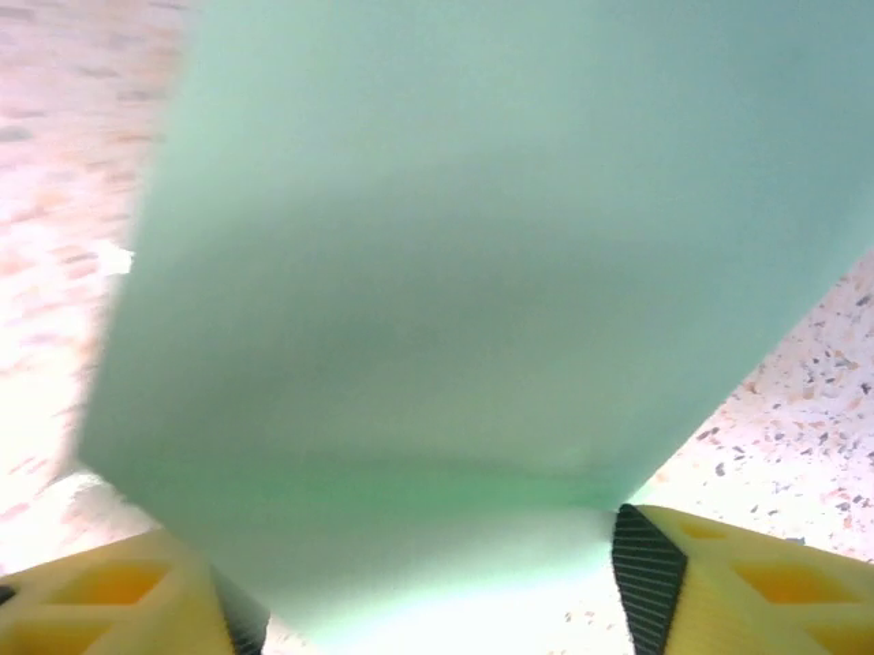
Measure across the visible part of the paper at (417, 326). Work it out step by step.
True span ~ 14.2 cm
Opposite edges: (114, 326), (791, 326)
Span in the image = 791 - 114 = 677 px
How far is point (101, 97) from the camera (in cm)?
9.4
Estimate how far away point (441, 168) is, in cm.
9.7
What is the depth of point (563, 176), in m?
0.098
